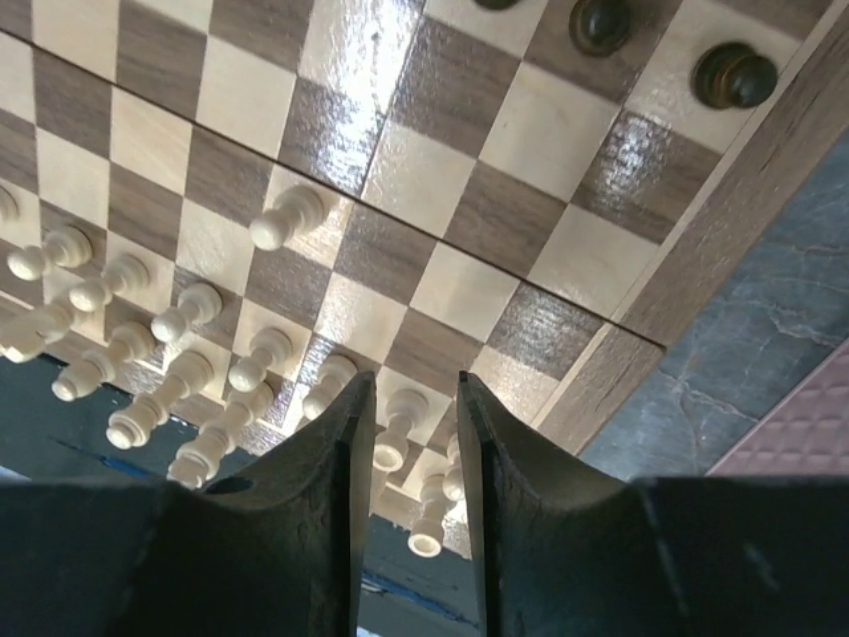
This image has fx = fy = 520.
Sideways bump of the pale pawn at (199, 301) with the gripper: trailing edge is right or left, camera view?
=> right
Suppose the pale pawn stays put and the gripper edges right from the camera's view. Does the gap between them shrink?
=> no
